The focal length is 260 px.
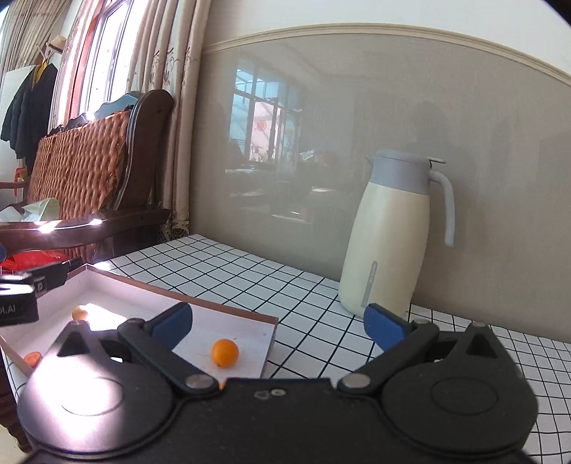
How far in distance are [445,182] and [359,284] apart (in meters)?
0.21

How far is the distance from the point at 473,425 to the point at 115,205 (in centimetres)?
73.6

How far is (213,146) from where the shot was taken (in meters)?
0.67

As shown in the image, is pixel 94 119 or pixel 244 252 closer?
pixel 244 252

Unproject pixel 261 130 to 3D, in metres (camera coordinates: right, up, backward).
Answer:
(-0.041, 0.264, -0.588)

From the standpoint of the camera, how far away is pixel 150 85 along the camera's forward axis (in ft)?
2.10

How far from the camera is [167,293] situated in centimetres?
33.8

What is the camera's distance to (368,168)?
490 mm

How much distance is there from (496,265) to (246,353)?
1.573 feet

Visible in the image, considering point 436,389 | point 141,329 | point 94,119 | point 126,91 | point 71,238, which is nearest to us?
point 436,389

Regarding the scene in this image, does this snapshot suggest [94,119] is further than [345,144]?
Yes

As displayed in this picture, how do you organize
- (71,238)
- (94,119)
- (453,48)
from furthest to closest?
(94,119) → (71,238) → (453,48)

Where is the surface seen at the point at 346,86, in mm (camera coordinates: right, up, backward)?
(139, 321, -469)

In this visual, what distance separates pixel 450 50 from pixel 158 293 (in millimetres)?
676

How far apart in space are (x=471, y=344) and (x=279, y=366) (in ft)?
0.87

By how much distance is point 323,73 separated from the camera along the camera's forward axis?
48.4cm

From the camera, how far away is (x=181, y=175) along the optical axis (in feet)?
2.26

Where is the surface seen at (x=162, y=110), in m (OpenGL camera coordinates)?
(-0.318, 0.359, -0.615)

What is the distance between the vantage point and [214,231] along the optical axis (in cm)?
72.2

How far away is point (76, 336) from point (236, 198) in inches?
24.17

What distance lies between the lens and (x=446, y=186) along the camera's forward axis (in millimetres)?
330

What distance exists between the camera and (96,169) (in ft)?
2.08

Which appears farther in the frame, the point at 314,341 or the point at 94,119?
the point at 94,119
